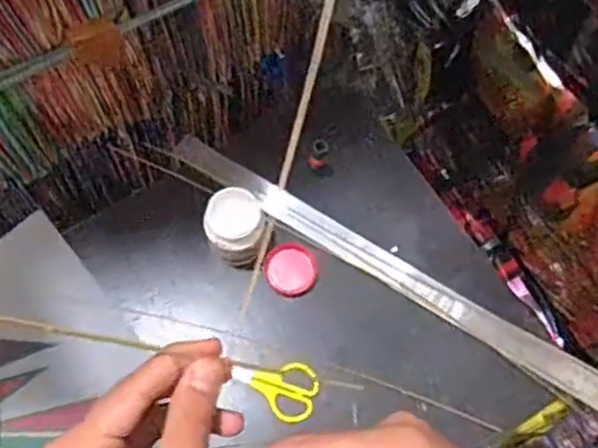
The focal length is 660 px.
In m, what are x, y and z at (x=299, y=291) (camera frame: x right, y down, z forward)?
(-0.001, 0.068, 0.676)

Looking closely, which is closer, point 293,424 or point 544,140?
point 293,424

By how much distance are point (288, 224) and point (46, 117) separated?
28.2cm

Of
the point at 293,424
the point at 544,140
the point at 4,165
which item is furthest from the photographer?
the point at 544,140

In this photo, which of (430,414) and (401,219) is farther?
(401,219)

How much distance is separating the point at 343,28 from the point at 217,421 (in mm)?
588

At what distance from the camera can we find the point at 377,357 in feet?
2.203

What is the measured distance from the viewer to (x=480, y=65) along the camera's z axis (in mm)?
842

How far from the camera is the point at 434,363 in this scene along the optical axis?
668mm

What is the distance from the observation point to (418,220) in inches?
27.96

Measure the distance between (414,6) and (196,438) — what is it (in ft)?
2.728

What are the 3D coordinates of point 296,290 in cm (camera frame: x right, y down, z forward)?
(-0.4, 6.7, 67.5)

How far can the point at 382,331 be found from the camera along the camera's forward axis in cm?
67.7

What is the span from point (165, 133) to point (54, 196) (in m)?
0.161

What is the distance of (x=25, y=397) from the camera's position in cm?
63.9

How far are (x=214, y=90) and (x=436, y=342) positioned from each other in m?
0.390

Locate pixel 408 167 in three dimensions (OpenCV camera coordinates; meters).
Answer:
(0.116, -0.061, 0.717)

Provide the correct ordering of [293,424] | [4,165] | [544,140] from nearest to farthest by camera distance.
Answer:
[293,424] → [4,165] → [544,140]

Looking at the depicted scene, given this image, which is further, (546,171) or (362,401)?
(546,171)

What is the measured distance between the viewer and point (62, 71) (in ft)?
2.127

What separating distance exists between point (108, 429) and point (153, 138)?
555 millimetres

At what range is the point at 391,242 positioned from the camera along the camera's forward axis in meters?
0.711

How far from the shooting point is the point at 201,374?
1.072 ft
